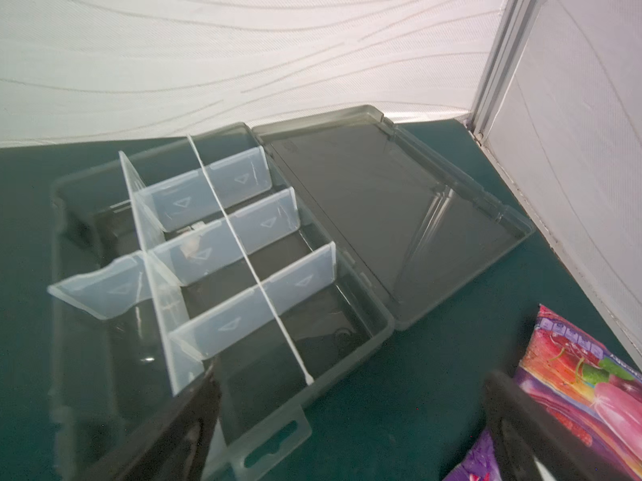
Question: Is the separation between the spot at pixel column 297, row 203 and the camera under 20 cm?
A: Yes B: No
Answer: B: No

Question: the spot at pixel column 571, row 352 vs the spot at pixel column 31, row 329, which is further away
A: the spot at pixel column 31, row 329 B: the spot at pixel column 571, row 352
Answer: A: the spot at pixel column 31, row 329

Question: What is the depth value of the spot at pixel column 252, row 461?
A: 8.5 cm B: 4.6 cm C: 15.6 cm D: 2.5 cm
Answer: C: 15.6 cm

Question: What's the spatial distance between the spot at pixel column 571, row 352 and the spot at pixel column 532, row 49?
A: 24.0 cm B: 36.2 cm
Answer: B: 36.2 cm

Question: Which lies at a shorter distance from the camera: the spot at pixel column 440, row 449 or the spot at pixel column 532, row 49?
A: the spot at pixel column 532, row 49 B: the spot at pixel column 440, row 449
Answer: B: the spot at pixel column 440, row 449

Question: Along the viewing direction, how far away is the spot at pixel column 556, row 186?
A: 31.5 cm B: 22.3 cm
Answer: A: 31.5 cm

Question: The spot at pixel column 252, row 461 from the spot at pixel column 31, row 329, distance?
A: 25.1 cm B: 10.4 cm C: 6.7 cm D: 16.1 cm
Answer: A: 25.1 cm

